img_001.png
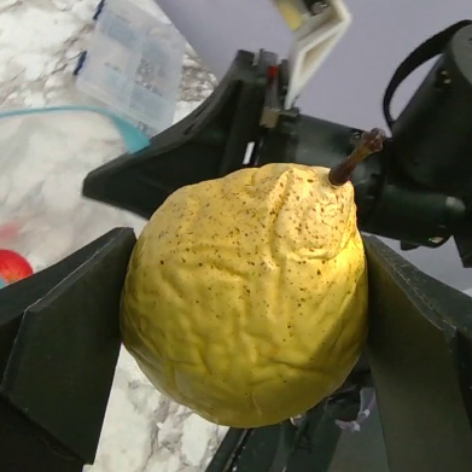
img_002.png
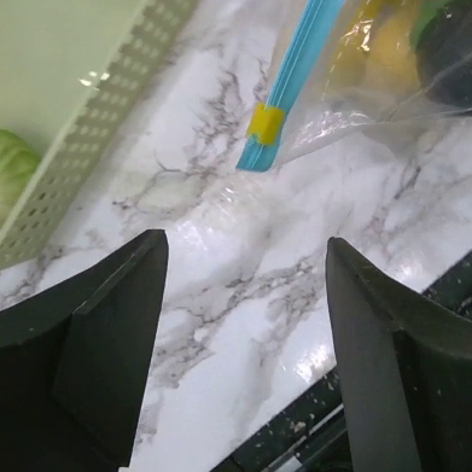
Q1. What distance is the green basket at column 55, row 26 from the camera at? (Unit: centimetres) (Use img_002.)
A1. 40

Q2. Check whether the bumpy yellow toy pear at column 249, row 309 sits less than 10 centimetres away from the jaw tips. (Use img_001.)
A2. Yes.

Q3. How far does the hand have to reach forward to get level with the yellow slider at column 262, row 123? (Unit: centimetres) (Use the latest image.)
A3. 5

